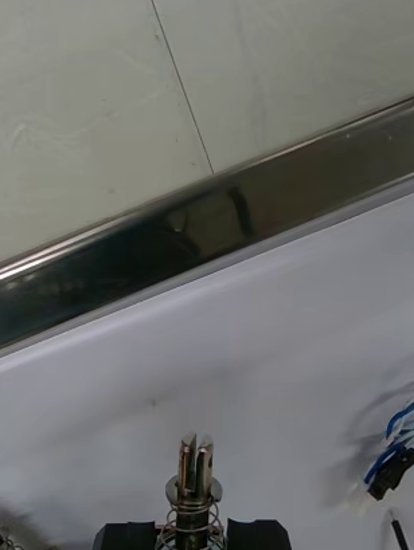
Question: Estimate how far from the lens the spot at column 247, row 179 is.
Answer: The z-distance from the camera to the spot at column 247, row 179 is 8.4cm.

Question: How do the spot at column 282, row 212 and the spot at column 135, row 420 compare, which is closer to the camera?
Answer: Comparing the spot at column 282, row 212 with the spot at column 135, row 420, the nearer to the camera is the spot at column 282, row 212.

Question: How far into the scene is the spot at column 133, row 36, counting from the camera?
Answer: The z-distance from the camera to the spot at column 133, row 36 is 10.1cm.

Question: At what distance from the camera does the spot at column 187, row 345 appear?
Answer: In this image, the depth of the spot at column 187, row 345 is roughly 11.8cm.

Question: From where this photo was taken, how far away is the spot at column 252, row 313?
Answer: The distance from the camera to the spot at column 252, row 313 is 11.8cm.

